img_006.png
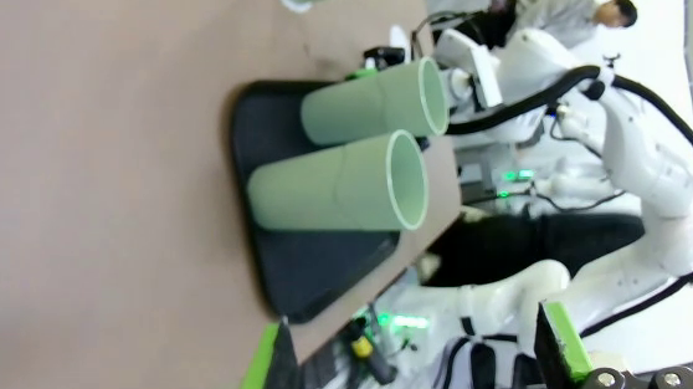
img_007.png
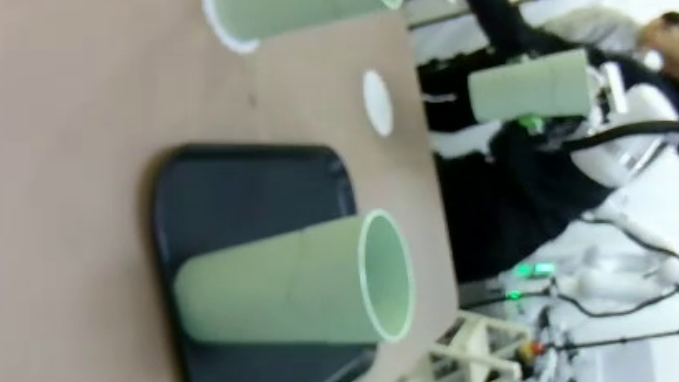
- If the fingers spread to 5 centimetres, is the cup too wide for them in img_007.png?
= yes
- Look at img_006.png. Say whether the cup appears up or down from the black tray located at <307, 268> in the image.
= up
